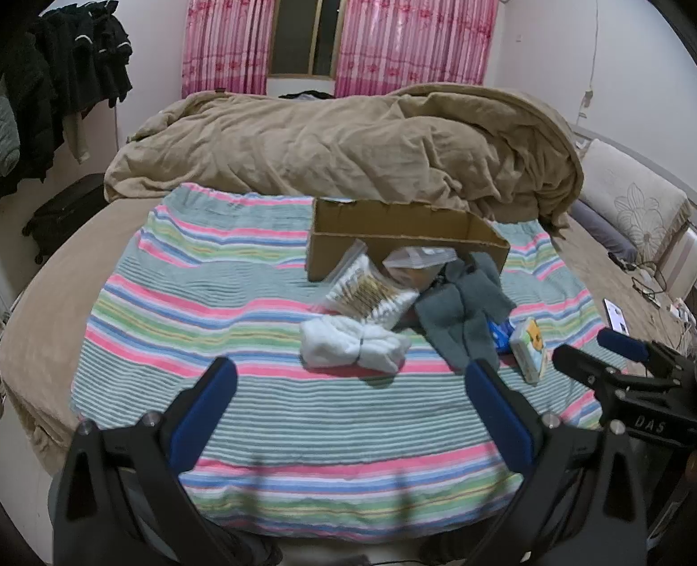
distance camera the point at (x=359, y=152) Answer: approx. 499 millimeters
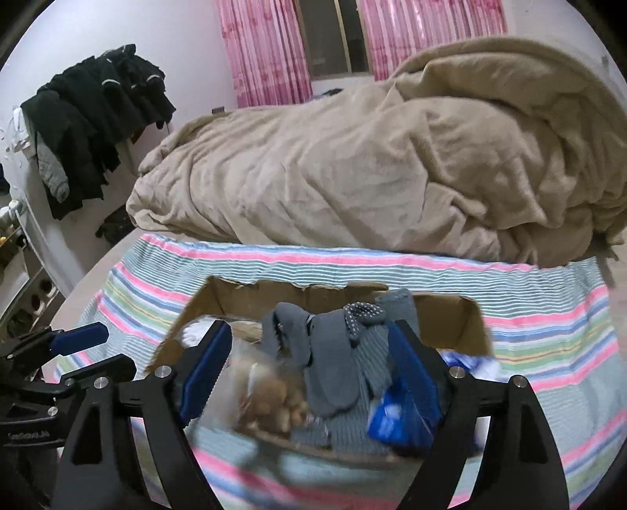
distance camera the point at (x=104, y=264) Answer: approx. 483 millimeters
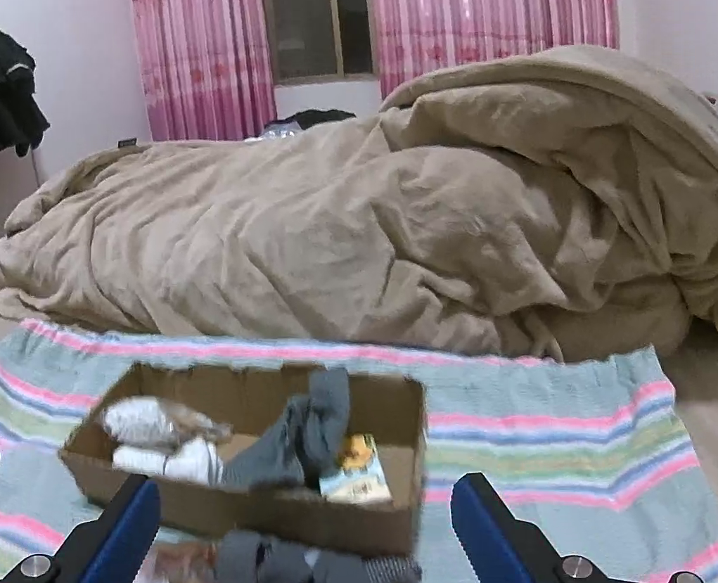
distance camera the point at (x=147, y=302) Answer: approx. 513 millimeters
